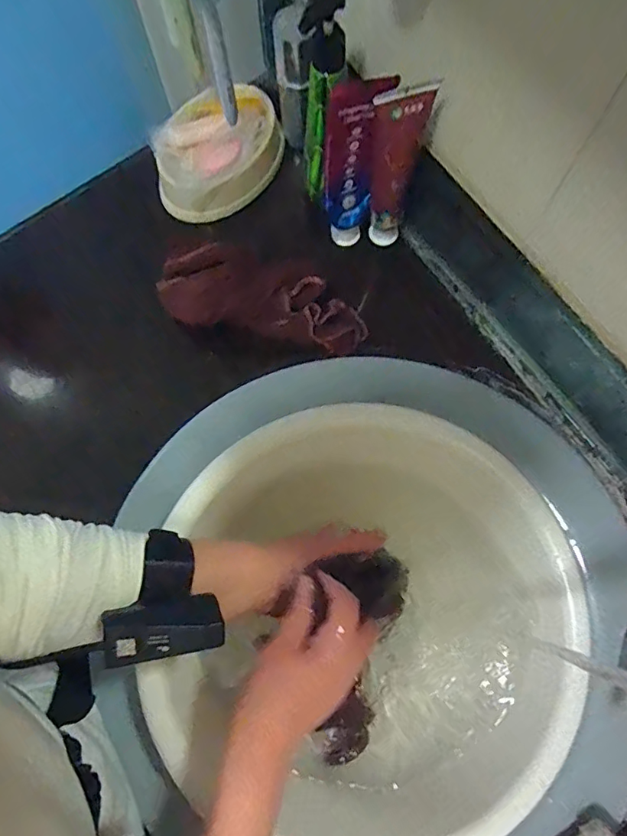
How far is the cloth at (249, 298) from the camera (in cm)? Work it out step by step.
Endpoints: (156, 285), (366, 327)
Actual size ≈ 20.4 cm
Apparent size = √((366 - 156)² + (327 - 285)²) = 214 px
Focal length ≈ 490 px
Distance = focal length × actual size / apparent size = 490 × 20.4 / 214 = 46.7 cm
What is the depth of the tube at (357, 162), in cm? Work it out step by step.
Endpoints: (374, 78), (338, 246)
Actual size ≈ 15.3 cm
Apparent size = √((374 - 338)² + (246 - 78)²) = 172 px
Distance = focal length × actual size / apparent size = 490 × 15.3 / 172 = 43.6 cm
